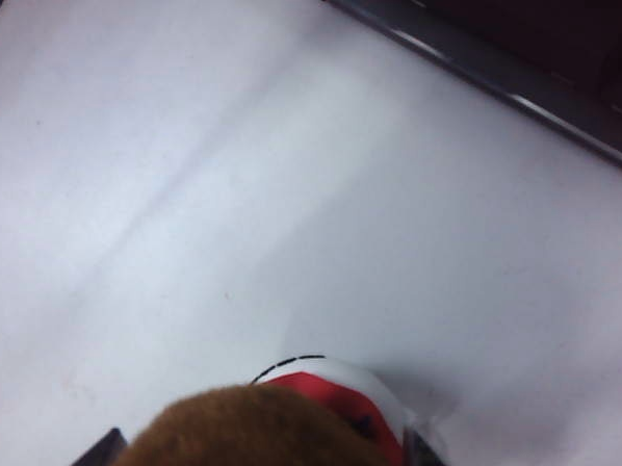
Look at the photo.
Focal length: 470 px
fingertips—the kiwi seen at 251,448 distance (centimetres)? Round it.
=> 2 centimetres.
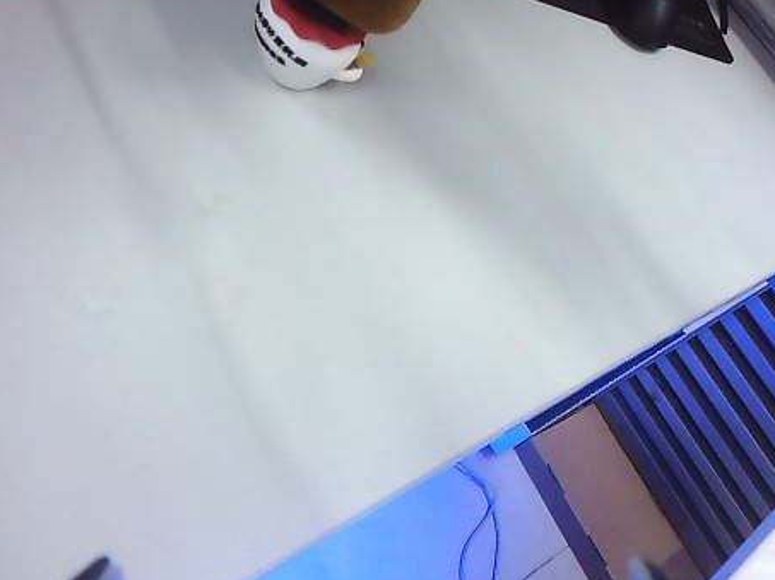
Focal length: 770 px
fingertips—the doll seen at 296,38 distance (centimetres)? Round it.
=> 32 centimetres.
